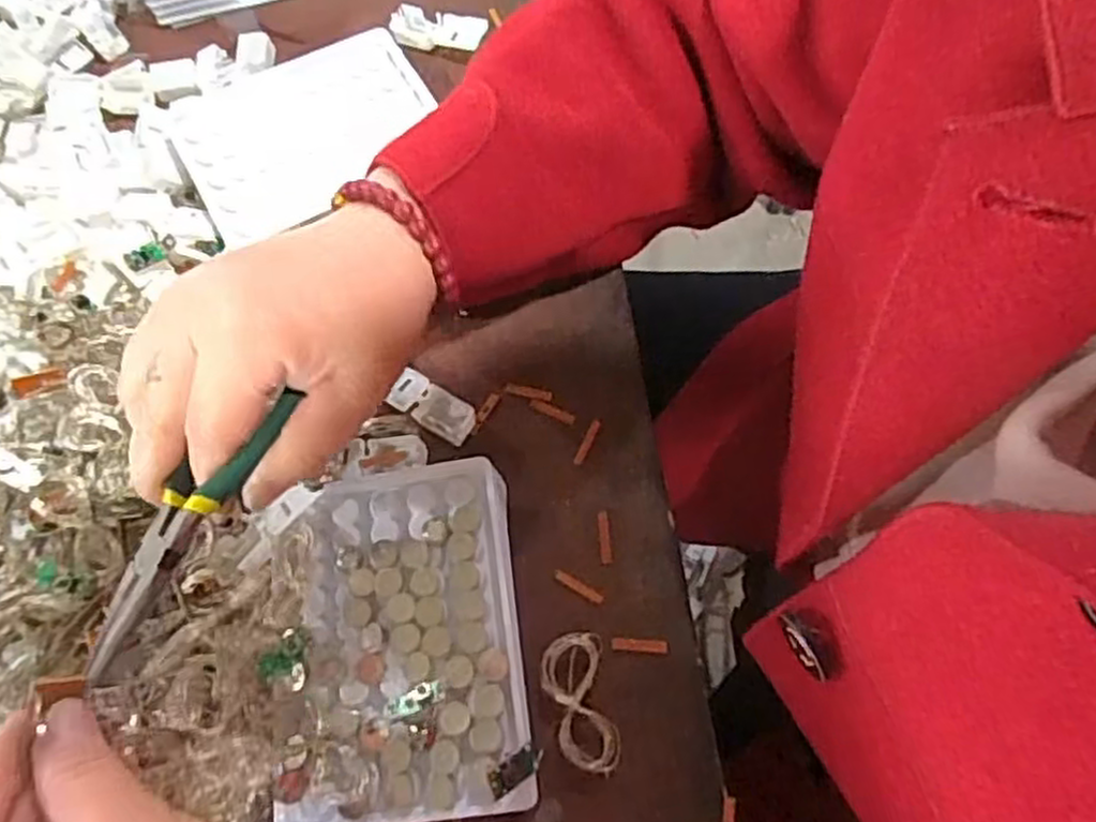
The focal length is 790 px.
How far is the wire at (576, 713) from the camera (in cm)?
31.1
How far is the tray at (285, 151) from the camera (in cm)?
41.6
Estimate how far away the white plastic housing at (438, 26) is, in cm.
43.8
